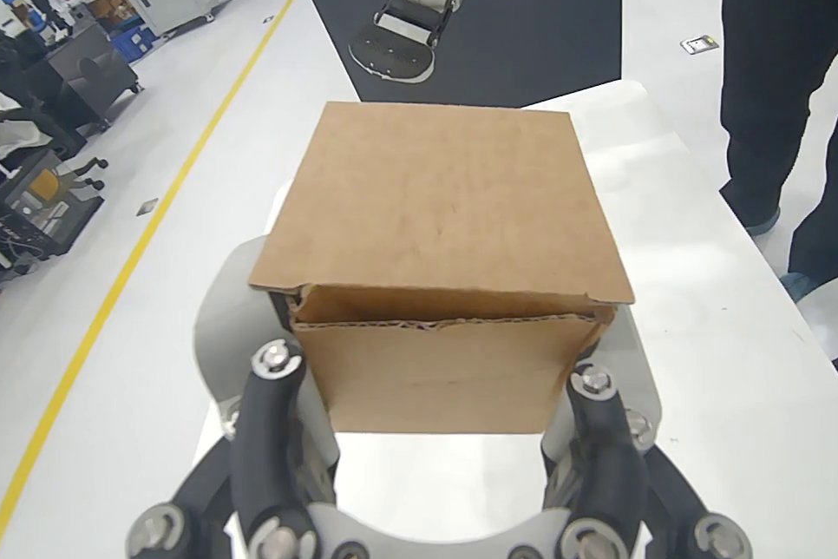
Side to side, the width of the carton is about three inches.
